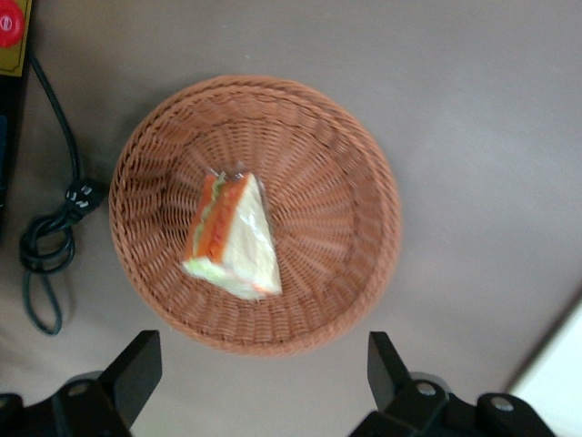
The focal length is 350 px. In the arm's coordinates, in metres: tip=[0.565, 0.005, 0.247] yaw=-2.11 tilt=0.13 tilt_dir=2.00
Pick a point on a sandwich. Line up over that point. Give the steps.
Sandwich: pixel (231, 254)
Spot straight below the gripper: (296, 214)
Offset right in the image ≈ -0.047 m
Offset up in the image ≈ -0.009 m
Image right, in the arm's axes = (cos(yaw), sin(yaw)) = (cos(-2.11), sin(-2.11)) = (-0.513, -0.858)
Image up, in the arm's axes = (-sin(yaw), cos(yaw)) = (0.858, -0.513)
Move = offset right × image right + offset up × image up = -0.047 × (-0.513, -0.858) + (-0.009) × (0.858, -0.513) = (0.016, 0.045) m
Goal = tip + move = (0.565, 0.005) + (0.016, 0.045) = (0.581, 0.050) m
Distance to move = √(0.016² + 0.045²) = 0.048 m
Lined up before moving (within 0.02 m)? 0.048 ≥ 0.02, so no
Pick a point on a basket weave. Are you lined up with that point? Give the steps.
Basket weave: pixel (322, 168)
Spot straight below the gripper: (296, 214)
Offset right in the image ≈ 0.028 m
Offset up in the image ≈ 0.049 m
Image right, in the arm's axes = (cos(yaw), sin(yaw)) = (cos(-2.11), sin(-2.11)) = (-0.513, -0.858)
Image up, in the arm's axes = (-sin(yaw), cos(yaw)) = (0.858, -0.513)
Move = offset right × image right + offset up × image up = 0.028 × (-0.513, -0.858) + 0.049 × (0.858, -0.513) = (0.028, -0.049) m
Goal = tip + move = (0.565, 0.005) + (0.028, -0.049) = (0.593, -0.044) m
Distance to move = √(0.028² + (-0.049)²) = 0.056 m
Lined up (within 0.02 m)? 0.056 ≥ 0.02, so no
